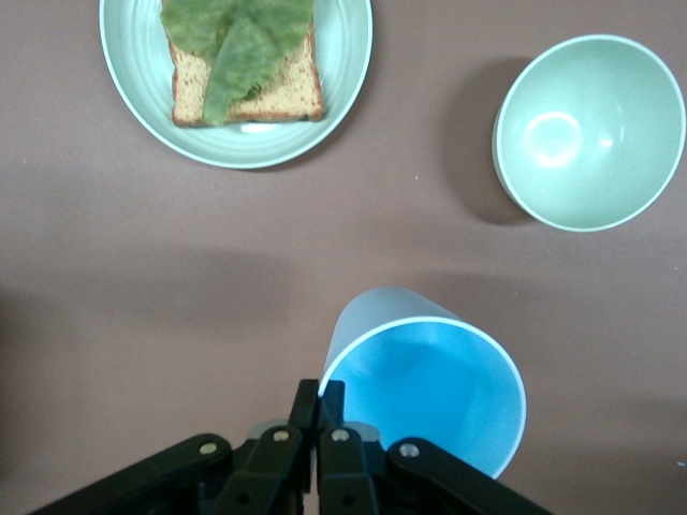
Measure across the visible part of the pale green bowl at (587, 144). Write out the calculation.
Actual span ≈ 13.2 cm
Opposite edges: (521, 75), (660, 191)
Span in pixels = √((660 − 521)² + (191 − 75)²) = 181 px
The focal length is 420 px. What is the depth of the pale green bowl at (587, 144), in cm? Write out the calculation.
Depth = focal length × actual span / span in pixels = 420 × 13.2 / 181 = 30.6 cm
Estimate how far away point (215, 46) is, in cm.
30.0
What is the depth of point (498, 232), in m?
0.357
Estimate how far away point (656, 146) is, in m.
0.305
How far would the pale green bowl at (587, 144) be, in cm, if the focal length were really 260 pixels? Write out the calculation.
Depth = focal length × actual span / span in pixels = 260 × 13.2 / 181 = 19.0 cm
